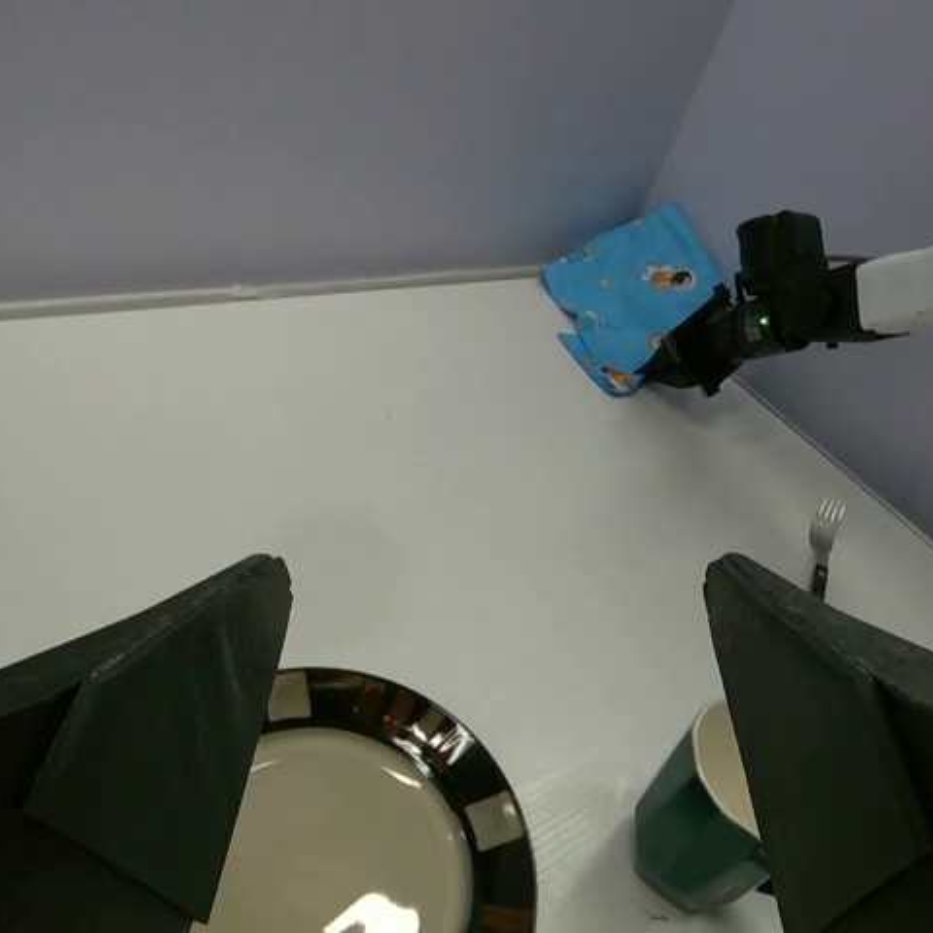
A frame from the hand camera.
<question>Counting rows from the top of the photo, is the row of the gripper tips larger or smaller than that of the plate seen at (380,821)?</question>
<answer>smaller</answer>
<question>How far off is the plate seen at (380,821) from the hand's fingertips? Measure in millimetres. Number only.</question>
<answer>311</answer>
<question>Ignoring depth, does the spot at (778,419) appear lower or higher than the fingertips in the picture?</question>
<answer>higher</answer>
